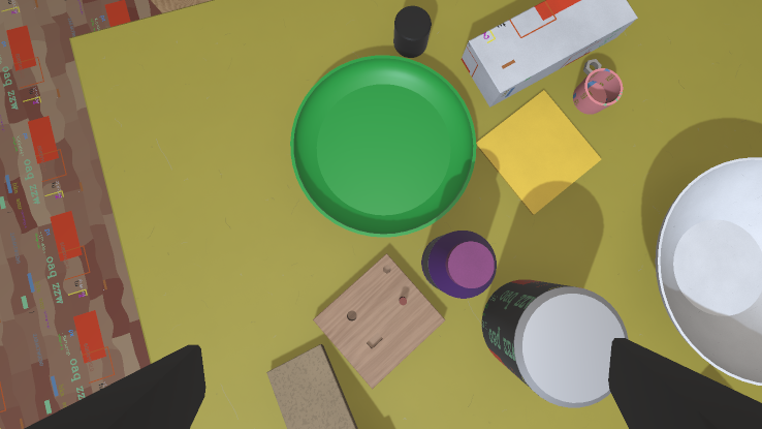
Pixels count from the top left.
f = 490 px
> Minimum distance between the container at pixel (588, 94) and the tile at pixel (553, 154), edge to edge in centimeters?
1.4 centimetres
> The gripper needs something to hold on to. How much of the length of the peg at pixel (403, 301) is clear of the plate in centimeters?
1.0 centimetres
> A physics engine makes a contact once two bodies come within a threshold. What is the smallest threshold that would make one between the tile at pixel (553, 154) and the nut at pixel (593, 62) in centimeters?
4.2 centimetres
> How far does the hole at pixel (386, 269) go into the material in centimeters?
0.4 centimetres
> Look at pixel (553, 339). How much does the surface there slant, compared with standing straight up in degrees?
90 degrees
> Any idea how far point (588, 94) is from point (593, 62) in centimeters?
4.9 centimetres
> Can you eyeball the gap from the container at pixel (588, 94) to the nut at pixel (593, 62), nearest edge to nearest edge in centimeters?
0.5 centimetres
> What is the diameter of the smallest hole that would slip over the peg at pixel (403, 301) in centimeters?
0.6 centimetres
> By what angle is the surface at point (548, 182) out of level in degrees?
0 degrees
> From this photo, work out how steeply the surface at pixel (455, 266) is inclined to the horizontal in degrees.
0 degrees
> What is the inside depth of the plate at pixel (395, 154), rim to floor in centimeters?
1.7 centimetres
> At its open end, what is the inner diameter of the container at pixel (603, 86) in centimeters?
2.9 centimetres
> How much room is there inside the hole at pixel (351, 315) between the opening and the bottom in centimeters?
0.9 centimetres
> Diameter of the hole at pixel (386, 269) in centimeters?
0.7 centimetres
